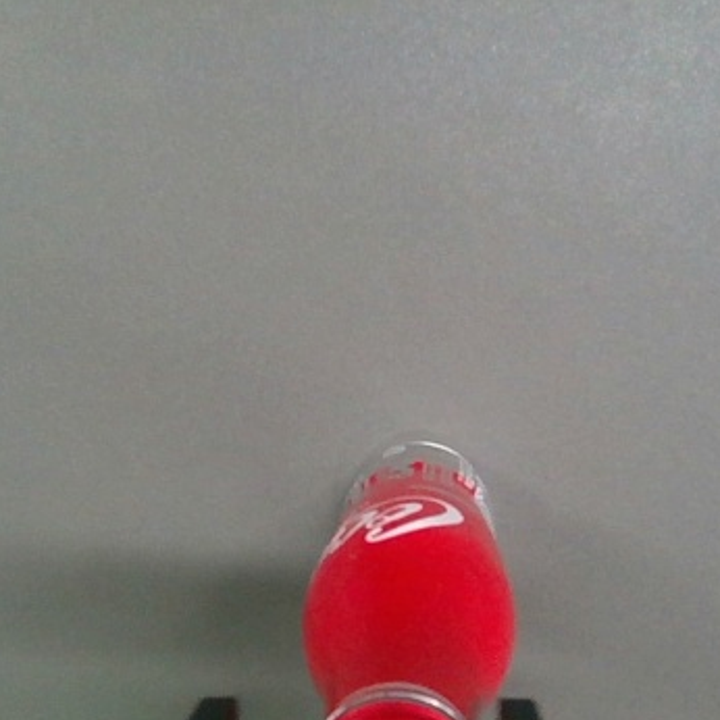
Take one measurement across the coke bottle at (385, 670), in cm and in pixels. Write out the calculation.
True size ≈ 4.0 cm
Opposite edges: (311, 670), (506, 670)
Size in pixels = 506 - 311 = 195 px
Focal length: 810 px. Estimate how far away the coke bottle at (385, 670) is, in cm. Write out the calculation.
Distance = focal length × true size / size in pixels = 810 × 4.0 / 195 = 16.6 cm
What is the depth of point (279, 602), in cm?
30.7
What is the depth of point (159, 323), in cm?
28.6
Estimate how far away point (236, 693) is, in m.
0.315
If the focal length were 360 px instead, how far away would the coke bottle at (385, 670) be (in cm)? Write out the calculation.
Distance = focal length × true size / size in pixels = 360 × 4.0 / 195 = 7.4 cm
